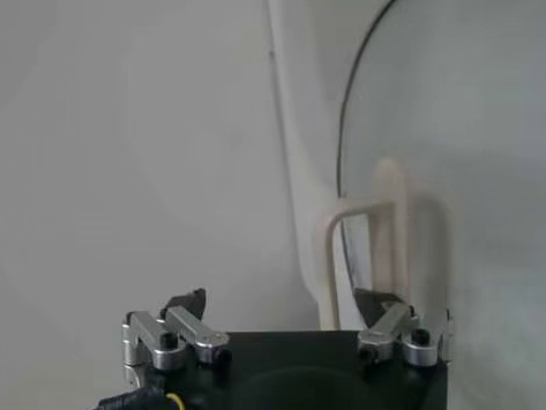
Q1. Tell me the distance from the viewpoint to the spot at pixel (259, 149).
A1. About 56.4 centimeters.

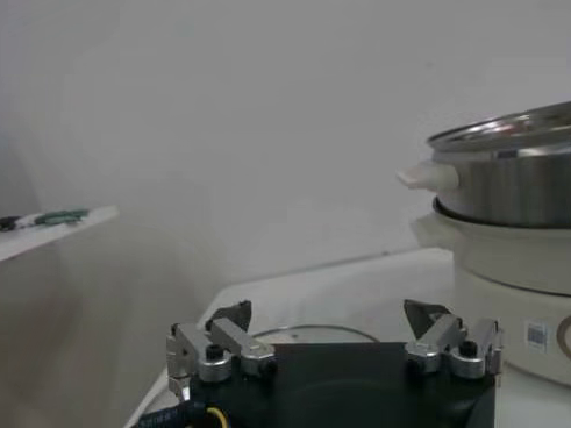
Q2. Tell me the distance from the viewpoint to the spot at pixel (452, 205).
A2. About 35.2 centimeters.

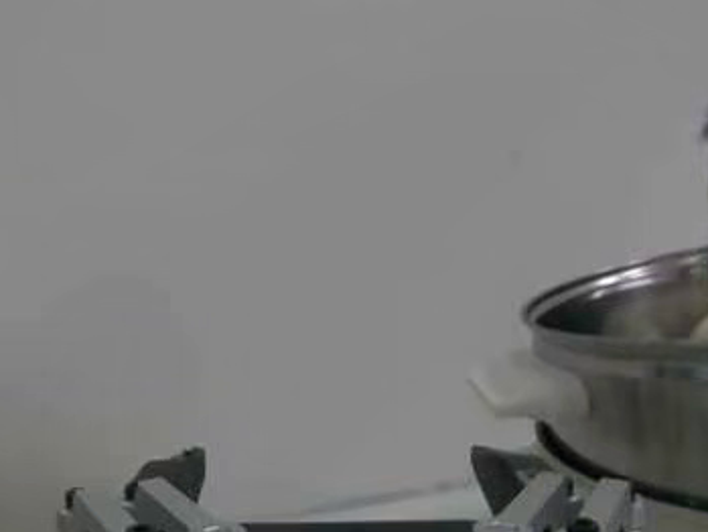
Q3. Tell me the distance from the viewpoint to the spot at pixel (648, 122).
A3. About 67.3 centimeters.

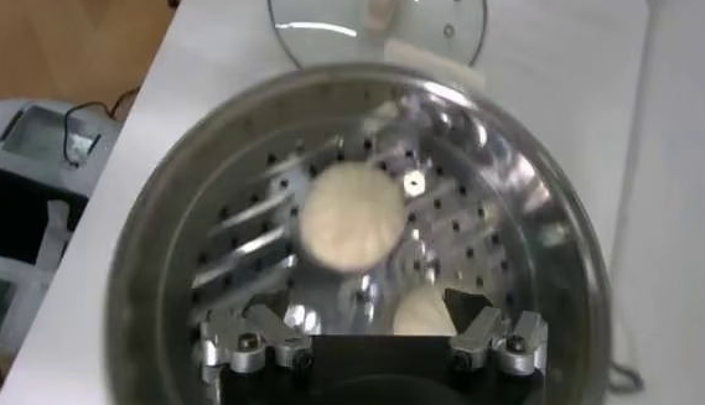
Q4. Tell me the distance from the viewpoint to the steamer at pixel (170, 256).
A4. About 28.9 centimeters.

